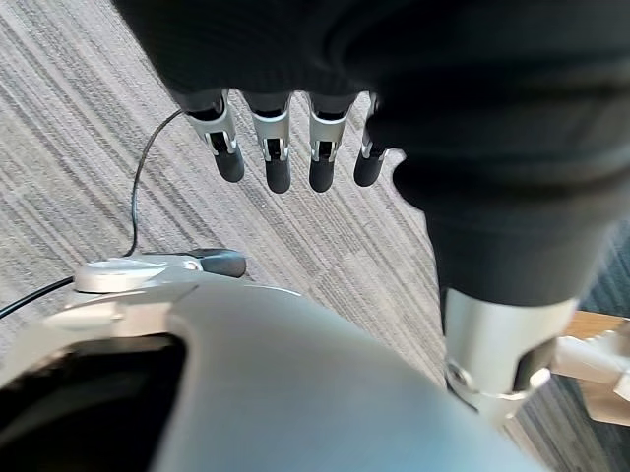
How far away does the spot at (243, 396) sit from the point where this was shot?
Estimated at 7.0 cm.
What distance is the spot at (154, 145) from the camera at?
It's roughly 55.7 cm from the lens.
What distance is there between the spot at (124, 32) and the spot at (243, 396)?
Just about 70.9 cm.
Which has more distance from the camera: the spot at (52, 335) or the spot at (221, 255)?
The spot at (221, 255) sits farther back.
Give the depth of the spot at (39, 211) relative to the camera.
The spot at (39, 211) sits about 51.9 cm away.
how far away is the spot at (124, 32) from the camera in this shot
Close to 53.9 cm.
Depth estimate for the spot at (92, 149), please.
Estimated at 53.4 cm.
